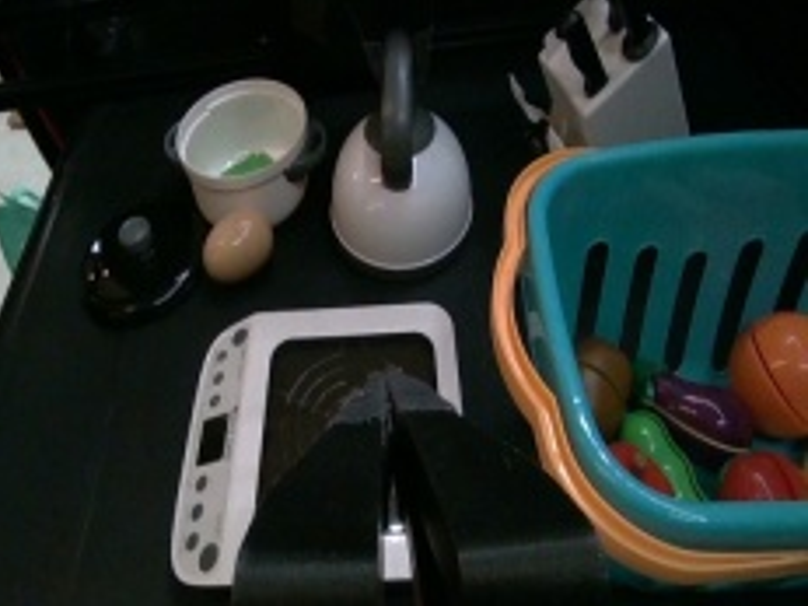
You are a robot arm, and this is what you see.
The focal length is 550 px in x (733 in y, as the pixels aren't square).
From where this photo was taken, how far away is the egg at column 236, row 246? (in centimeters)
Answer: 43.9 centimeters
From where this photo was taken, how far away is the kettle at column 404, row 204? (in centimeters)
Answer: 42.1 centimeters
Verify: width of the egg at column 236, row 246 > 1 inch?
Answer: Yes
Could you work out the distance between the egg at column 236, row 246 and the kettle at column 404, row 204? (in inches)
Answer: 5.3 inches
